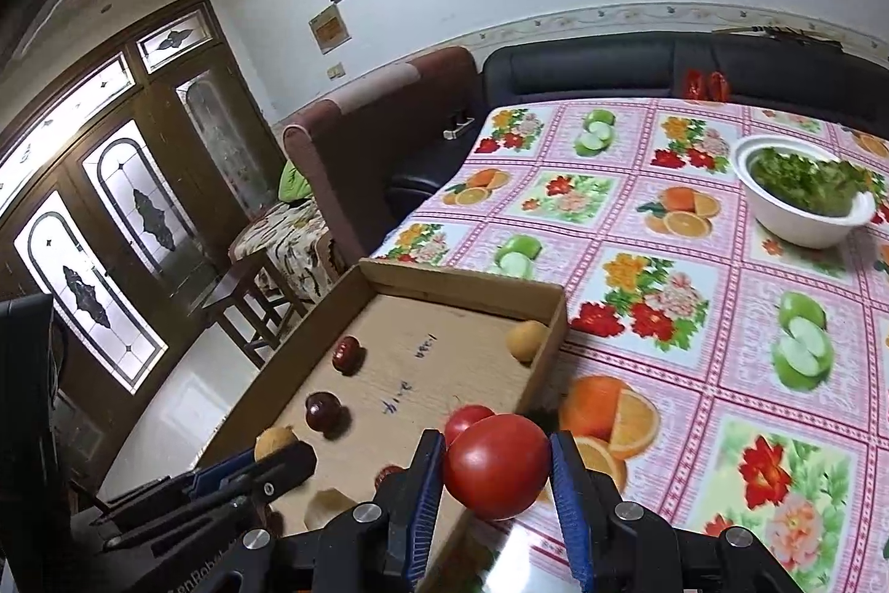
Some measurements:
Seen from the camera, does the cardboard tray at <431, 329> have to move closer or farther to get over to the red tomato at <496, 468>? closer
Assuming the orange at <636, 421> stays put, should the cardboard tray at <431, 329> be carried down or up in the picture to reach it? down
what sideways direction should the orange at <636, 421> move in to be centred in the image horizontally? left
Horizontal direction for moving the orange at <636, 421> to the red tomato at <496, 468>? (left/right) left
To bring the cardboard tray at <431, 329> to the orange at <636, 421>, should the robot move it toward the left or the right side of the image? right
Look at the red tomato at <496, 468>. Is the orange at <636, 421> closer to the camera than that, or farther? farther
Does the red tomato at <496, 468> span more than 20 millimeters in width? Yes
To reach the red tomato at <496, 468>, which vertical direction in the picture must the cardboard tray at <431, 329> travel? down
